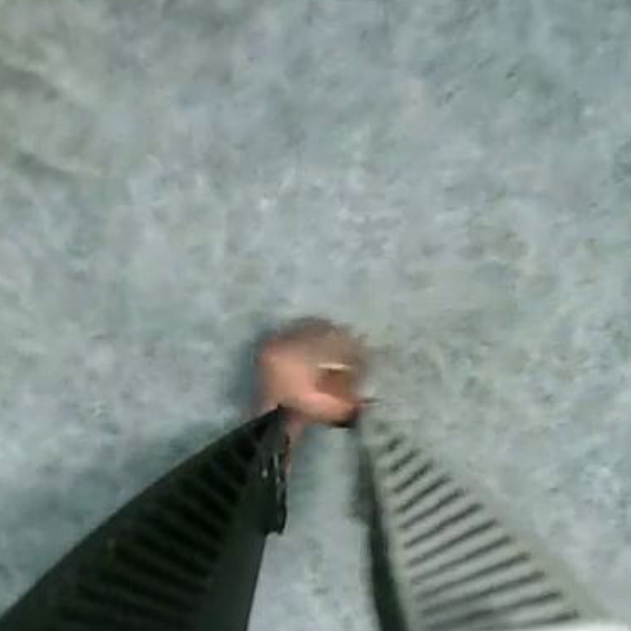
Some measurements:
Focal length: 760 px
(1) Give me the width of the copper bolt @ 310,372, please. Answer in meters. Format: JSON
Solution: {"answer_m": 0.019}
